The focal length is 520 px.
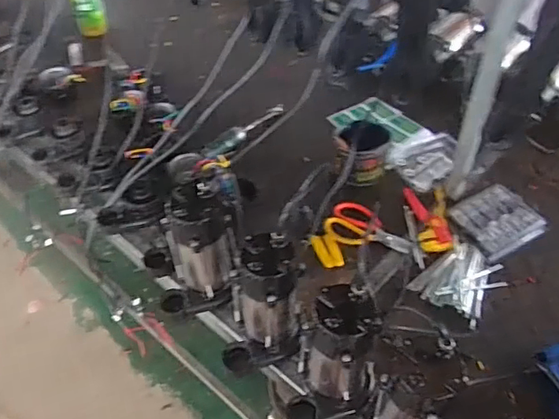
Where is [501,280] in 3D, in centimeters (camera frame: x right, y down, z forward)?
(43.4, 13.9, 101.6)

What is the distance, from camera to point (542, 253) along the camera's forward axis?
105.2 cm

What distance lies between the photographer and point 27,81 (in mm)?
1334

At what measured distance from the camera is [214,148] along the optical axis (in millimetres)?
1255

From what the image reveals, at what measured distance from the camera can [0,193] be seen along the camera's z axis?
216.1 cm

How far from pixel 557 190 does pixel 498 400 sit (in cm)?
54.5

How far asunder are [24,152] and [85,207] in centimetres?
24.3

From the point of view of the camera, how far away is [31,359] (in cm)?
174.9

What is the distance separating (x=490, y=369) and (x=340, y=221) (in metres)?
0.409

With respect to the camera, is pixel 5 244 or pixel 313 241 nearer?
pixel 313 241

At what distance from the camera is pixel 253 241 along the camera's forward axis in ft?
2.571

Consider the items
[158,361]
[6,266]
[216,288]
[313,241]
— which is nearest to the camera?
[216,288]

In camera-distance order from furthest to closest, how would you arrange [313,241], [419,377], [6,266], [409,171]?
1. [6,266]
2. [409,171]
3. [313,241]
4. [419,377]

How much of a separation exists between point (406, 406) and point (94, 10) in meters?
1.470

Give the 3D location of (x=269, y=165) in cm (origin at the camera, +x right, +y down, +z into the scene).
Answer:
(-2.8, -12.4, 146.5)

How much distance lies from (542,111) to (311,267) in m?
0.752

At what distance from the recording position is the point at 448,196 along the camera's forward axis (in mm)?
1159

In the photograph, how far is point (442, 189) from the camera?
1.191m

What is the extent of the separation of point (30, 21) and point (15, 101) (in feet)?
0.703

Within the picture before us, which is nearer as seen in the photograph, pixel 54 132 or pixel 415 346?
pixel 415 346

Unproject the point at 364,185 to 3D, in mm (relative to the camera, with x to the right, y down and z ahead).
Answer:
(201, -55, 1223)

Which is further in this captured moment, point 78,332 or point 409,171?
point 78,332

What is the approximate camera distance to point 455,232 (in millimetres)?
1086
